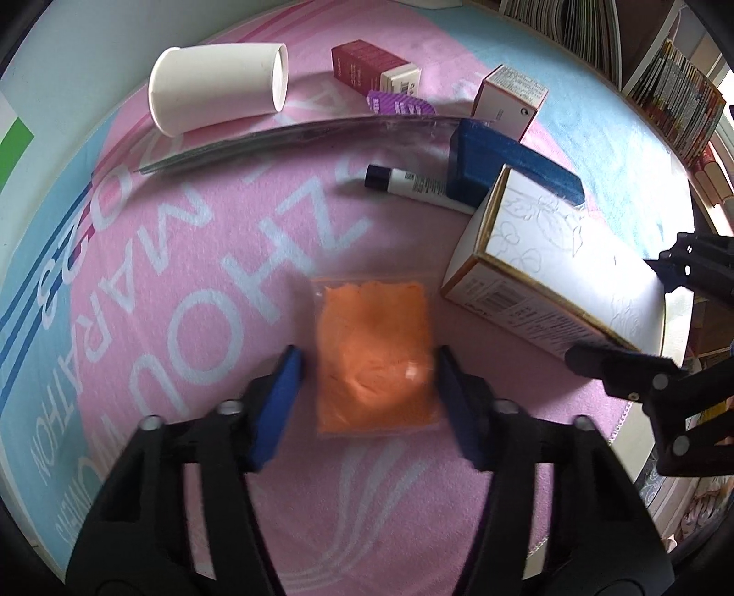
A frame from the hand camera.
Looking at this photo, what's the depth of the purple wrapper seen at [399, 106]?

Looks like 0.130 m.

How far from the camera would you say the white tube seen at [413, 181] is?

That's 0.132 m.

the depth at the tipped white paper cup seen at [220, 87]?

It's 0.111 m away.

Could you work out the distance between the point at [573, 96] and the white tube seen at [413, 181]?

The distance is about 0.259 m.

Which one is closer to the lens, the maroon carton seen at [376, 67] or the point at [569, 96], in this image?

The maroon carton seen at [376, 67] is in front.

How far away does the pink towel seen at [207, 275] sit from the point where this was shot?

0.126 m from the camera.

